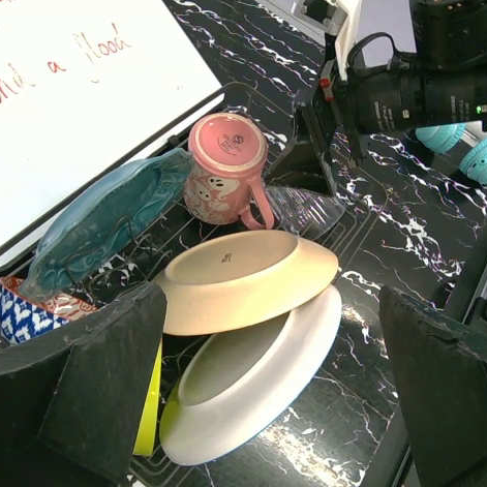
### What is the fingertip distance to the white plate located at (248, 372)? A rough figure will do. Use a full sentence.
The straight-line distance between the gripper tips and the white plate located at (248, 372) is 0.17 metres.

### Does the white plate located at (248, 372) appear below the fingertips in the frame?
Yes.

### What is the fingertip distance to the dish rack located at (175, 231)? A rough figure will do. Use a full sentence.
The straight-line distance between the gripper tips and the dish rack located at (175, 231) is 0.40 metres.

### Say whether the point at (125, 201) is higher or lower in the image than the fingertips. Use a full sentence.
The point at (125, 201) is higher in the image.

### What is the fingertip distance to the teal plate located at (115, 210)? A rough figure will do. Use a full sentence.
The straight-line distance between the gripper tips and the teal plate located at (115, 210) is 0.30 metres.

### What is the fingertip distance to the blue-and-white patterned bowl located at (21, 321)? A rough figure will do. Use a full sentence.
The straight-line distance between the gripper tips and the blue-and-white patterned bowl located at (21, 321) is 0.28 metres.

